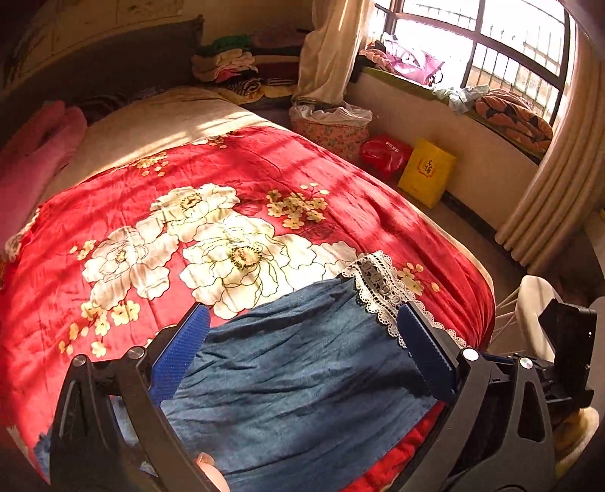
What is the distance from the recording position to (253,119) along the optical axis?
74.8 centimetres

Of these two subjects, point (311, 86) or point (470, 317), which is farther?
point (311, 86)

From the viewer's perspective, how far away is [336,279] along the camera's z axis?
0.27m

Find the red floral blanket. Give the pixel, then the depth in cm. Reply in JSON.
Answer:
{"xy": [265, 167], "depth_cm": 47.0}

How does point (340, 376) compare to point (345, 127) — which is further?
point (345, 127)

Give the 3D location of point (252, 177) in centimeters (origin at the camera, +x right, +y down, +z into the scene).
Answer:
(-9.7, -12.5, 43.9)

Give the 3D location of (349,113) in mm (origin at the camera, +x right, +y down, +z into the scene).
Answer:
(296, -798, 1277)

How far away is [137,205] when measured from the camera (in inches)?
13.86

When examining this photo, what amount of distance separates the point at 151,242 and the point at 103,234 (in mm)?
117

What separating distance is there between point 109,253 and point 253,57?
1.64m

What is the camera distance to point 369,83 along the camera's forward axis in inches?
56.64

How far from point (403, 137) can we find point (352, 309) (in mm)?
1577

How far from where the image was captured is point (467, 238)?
1.17 meters

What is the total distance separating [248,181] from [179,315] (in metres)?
0.28

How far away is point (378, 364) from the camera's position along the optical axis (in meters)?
0.21

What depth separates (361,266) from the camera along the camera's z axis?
0.928ft

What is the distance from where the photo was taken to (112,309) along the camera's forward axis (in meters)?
0.21

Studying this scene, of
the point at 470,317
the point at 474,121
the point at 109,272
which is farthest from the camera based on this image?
the point at 474,121
